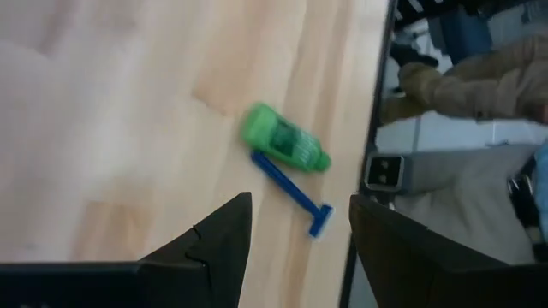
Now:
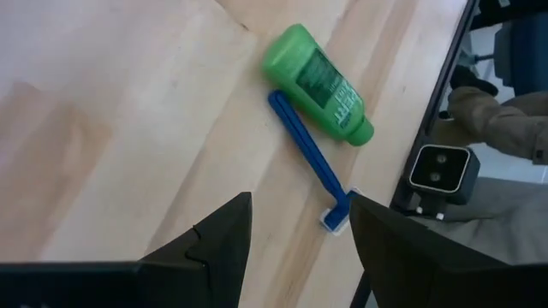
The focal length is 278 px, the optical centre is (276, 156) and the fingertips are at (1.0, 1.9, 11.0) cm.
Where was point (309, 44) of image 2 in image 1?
[272, 116]
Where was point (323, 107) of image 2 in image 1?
[290, 156]
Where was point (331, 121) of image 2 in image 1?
[298, 163]
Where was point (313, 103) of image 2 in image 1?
[283, 155]
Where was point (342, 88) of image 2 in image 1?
[301, 139]
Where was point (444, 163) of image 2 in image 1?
[387, 168]
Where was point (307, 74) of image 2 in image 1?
[276, 138]
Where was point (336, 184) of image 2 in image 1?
[310, 204]
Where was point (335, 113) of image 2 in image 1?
[300, 157]
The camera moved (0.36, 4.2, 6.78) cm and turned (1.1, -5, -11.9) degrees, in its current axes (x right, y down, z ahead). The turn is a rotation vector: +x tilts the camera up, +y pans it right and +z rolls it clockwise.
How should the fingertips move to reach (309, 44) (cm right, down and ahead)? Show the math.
In image 1: (272, 116)
Lens distortion: small
Corrected for the turn = (272, 116) rotated by (-1.1, 5, 11.9) degrees = (304, 124)
Disparity in y = 124 - 44 = 80 px
Pixels from centre = 124 - 156 = -32 px
Depth = (focal length × move down - pixels from centre × move ahead) / disparity = (278 × 4.2 - (-32) × 6.78) / 80 = (1167.6 - (-216.96)) / 80 = 1384.56 / 80 = 17.3 cm
Right of the camera = (x - centre x) × depth / focal length = (309 - 276) × 17.3 / 278 = 2.1 cm
Down from the camera = (y - centre y) × depth / focal length = (44 - 156) × 17.3 / 278 = -7.0 cm
From the fingertips = (right, down, depth) - fingertips = (2.1, -7.0, 17.3) - (1.0, 1.9, 11.0) = (1.1, -8.9, 6.3) cm
Is that point where the fingertips would close? no
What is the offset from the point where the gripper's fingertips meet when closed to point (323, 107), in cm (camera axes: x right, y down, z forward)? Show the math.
In image 1: (290, 156)
Lens distortion: small
Corrected for the turn = (290, 156) rotated by (-1.1, 5, 11.9) degrees = (313, 167)
Disparity in y = 167 - 107 = 60 px
Pixels from centre = 167 - 156 = 11 px
Depth = (focal length × move down - pixels from centre × move ahead) / disparity = (278 × 4.2 - 11 × 6.78) / 60 = (1167.6 - 74.58) / 60 = 1093.02 / 60 = 18.2 cm
Right of the camera = (x - centre x) × depth / focal length = (323 - 276) × 18.2 / 278 = 3.1 cm
Down from the camera = (y - centre y) × depth / focal length = (107 - 156) × 18.2 / 278 = -3.2 cm
From the fingertips = (right, down, depth) - fingertips = (3.1, -3.2, 18.2) - (1.0, 1.9, 11.0) = (2.1, -5.1, 7.2) cm
Is that point where the fingertips would close? no
